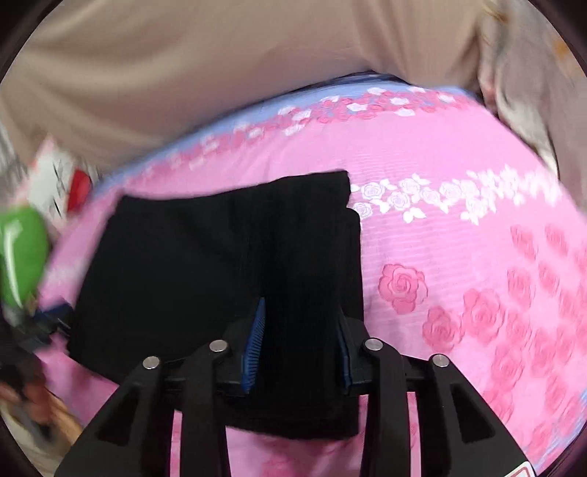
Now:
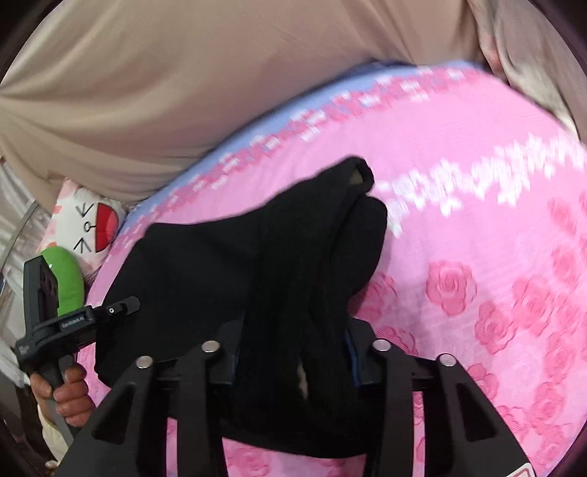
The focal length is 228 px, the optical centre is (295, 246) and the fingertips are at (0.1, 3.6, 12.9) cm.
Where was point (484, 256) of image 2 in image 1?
[438, 265]
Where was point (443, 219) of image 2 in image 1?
[404, 225]
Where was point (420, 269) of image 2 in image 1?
[375, 267]
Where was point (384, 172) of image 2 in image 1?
[356, 176]
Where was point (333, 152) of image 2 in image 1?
[311, 151]
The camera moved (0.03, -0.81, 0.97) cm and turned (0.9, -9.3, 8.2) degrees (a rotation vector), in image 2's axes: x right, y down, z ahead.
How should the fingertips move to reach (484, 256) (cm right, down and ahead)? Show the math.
In image 1: (438, 265)
Lens distortion: too large to triangulate
Depth by eye ≈ 11.6 cm
Right of the camera ≈ 13.0 cm
Down from the camera ≈ 0.7 cm
Offset = (right, down, depth) - fingertips = (13.0, 0.7, 11.6) - (0.1, 3.6, 12.9) = (12.9, -2.9, -1.3) cm
Would closing now pinch that exact spot? no
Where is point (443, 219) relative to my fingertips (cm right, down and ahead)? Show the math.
In image 1: (404, 225)
Lens distortion: too large to triangulate
Depth by eye ≈ 14.8 cm
Right of the camera ≈ 11.4 cm
Down from the camera ≈ -2.1 cm
Offset = (right, down, depth) - fingertips = (11.4, -2.1, 14.8) - (0.1, 3.6, 12.9) = (11.3, -5.7, 1.9) cm
Would closing now pinch that exact spot? no
